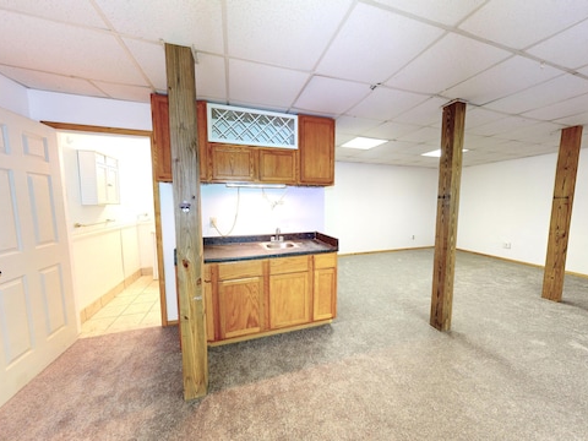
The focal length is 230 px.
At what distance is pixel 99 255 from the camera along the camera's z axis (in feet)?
10.9

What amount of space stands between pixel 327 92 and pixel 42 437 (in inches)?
131

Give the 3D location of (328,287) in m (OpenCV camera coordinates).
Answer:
(0.42, 0.77, 2.71)

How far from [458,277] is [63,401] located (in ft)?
18.0

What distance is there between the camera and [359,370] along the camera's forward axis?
2047 millimetres

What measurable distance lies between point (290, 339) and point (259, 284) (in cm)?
71

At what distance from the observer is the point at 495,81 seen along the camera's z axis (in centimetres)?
201

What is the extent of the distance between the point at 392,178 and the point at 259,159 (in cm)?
486

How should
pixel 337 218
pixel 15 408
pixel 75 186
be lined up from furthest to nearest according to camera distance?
pixel 337 218, pixel 75 186, pixel 15 408

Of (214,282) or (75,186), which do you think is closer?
(214,282)

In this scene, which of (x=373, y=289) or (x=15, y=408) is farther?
(x=373, y=289)

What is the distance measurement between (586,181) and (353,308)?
5191 mm

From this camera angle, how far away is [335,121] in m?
2.99

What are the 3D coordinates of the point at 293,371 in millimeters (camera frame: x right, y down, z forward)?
(9, 1324, 2055)

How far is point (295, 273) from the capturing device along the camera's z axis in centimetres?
256

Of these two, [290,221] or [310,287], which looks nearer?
[310,287]

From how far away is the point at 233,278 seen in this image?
236 centimetres

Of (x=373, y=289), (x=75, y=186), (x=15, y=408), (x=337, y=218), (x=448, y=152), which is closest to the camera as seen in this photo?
(x=15, y=408)

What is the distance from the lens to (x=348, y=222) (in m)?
6.03

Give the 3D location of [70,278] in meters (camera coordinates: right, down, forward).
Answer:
(-2.27, 0.59, 2.48)

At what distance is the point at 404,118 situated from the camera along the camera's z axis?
289 centimetres

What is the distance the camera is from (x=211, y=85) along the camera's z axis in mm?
2157

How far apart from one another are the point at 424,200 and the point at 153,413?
727cm
